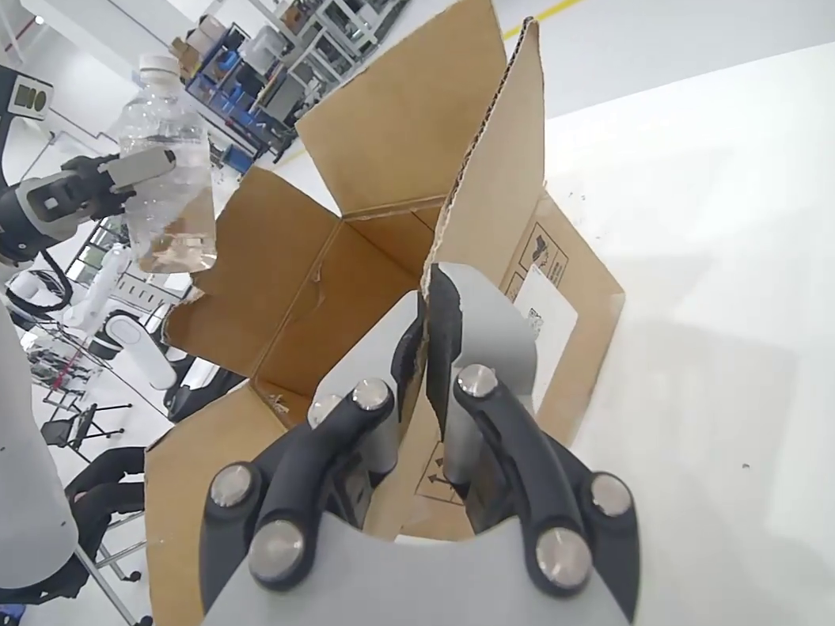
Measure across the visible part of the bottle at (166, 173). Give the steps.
Actual span: about 18.3 cm
Opposite edges: (156, 54), (175, 272)
Apparent span = sqrt((175 - 156)^2 + (272 - 54)^2) = 219 px
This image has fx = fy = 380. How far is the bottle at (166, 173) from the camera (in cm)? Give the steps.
Depth = focal length * actual span / apparent span = 380 * 18.3 / 219 = 31.8 cm
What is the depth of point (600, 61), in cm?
150.5
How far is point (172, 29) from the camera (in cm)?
471.9
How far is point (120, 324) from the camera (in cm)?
186.3
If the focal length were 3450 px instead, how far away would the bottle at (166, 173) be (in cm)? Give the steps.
Depth = focal length * actual span / apparent span = 3450 * 18.3 / 219 = 288.3 cm
